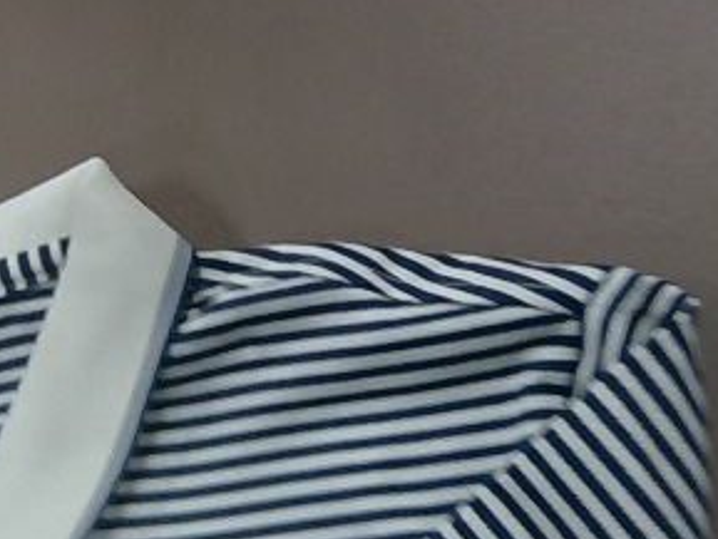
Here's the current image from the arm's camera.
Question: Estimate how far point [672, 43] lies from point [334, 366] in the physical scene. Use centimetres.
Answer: Roughly 12.2 cm.

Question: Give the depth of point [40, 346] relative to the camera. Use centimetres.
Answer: Roughly 32.6 cm.

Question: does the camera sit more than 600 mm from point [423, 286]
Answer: No.

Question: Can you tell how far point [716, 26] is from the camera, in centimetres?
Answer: Roughly 29.4 cm.

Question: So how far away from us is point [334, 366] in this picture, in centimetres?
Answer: Roughly 30.2 cm.

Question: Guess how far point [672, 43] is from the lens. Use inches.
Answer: Roughly 11.7 in.

